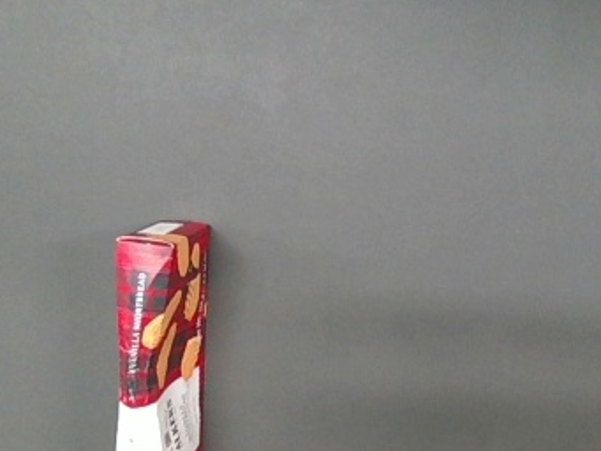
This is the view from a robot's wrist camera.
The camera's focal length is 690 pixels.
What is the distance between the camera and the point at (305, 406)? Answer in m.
0.555 meters
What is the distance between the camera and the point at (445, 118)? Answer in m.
0.516 meters
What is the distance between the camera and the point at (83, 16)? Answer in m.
0.520 meters
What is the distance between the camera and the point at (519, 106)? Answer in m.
0.512 meters
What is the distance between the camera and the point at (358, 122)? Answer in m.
0.520 meters
